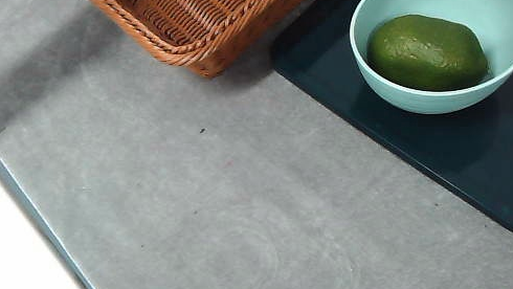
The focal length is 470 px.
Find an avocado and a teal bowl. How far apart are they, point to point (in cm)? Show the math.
Avocado: at (427, 52), depth: about 33.0 cm
Teal bowl: at (443, 97), depth: about 31.1 cm
Offset across the image: about 3.6 cm
Depth offset = 33.0 - 31.1 = 1.9 cm
Total distance = sqrt(offset across the image^2 + depth offset^2) = sqrt(3.6^2 + 1.9^2) = 4.1 cm
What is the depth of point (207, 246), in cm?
36.5
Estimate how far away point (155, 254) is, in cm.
37.2
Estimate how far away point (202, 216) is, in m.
0.38
